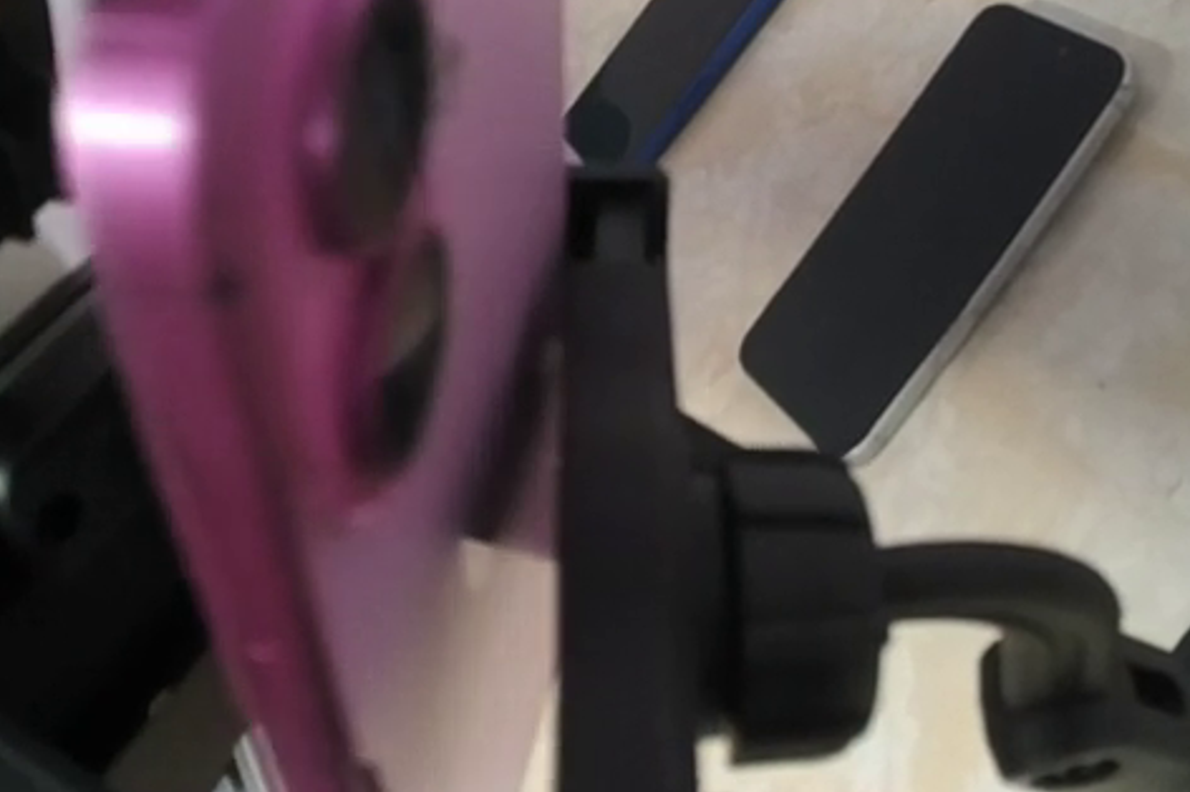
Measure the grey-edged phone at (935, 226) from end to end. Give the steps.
Actual size ≈ 14.4 cm
Edges: (795, 422), (1075, 33)
Size in pixels = sqrt((1075 - 795)^2 + (422 - 33)^2) = 479 px
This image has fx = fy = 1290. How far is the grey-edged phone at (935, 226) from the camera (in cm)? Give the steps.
Distance from the camera = focal length * actual size / size in pixels = 1290 * 14.4 / 479 = 38.8 cm
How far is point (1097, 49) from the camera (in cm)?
35.3
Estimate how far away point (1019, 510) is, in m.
0.317
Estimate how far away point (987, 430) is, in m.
0.338
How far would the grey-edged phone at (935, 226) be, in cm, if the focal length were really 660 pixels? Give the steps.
Distance from the camera = focal length * actual size / size in pixels = 660 * 14.4 / 479 = 19.8 cm
